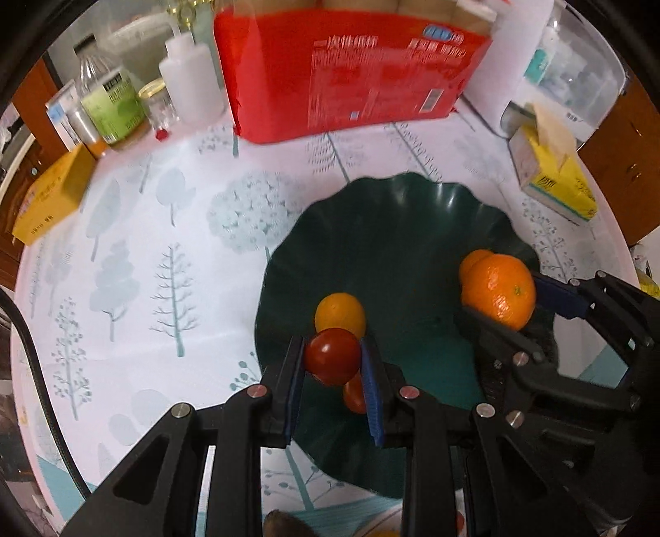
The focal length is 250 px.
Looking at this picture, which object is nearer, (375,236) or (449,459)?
(449,459)

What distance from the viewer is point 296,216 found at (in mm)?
203

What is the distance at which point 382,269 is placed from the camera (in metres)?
0.182

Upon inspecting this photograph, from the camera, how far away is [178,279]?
0.591 ft

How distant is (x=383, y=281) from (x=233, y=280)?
0.111 m

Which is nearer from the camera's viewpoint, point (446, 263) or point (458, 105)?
point (446, 263)

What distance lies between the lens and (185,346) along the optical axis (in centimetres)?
16.3

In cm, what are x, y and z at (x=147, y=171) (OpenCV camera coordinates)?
(-21.2, -12.7, 22.1)

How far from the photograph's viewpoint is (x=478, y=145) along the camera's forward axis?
0.841 feet

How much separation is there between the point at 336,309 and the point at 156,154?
0.290m

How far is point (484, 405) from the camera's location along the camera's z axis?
65mm

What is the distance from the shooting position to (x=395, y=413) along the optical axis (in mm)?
73

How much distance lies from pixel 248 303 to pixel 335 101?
7.74 inches

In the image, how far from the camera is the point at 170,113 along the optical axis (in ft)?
0.758

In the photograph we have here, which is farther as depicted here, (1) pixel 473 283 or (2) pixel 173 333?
(2) pixel 173 333

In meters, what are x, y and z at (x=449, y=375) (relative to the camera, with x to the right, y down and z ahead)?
(0.086, 0.068, 0.158)

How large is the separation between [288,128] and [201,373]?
229mm

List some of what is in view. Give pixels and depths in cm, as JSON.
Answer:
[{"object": "green plate", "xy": [383, 231], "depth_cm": 19.1}, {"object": "red cherry tomato", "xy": [332, 355], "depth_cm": 10.6}, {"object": "orange", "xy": [498, 291], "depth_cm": 10.3}]
